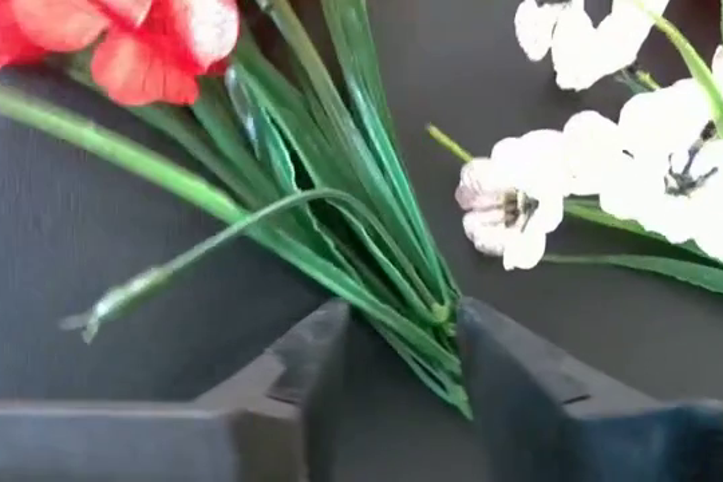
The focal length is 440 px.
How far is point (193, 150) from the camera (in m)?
0.096
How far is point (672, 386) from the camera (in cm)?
12.5
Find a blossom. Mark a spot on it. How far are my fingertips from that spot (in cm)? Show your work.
Where the fingertips would meet: at (408, 320), depth ≈ 11.0 cm
Blossom: at (509, 194), depth ≈ 10.7 cm
Forward = object depth - fingertip depth = 10.7 - 11.0 = -0.3 cm
Right of the fingertips ≈ 2.5 cm
Down from the fingertips ≈ -3.1 cm
Total distance = √(forward² + right² + down²) = √((-0.3)² + 2.5² + (-3.1)²) = 4.0 cm
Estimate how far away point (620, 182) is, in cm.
10.5
